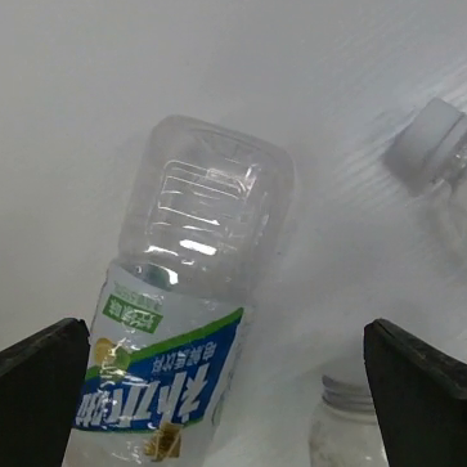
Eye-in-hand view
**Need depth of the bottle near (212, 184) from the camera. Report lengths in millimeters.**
202 mm

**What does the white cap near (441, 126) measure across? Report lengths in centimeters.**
2.1 cm

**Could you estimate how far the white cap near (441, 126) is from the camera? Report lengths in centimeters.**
20.9 cm

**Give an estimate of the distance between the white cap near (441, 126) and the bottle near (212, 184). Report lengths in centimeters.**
9.9 cm

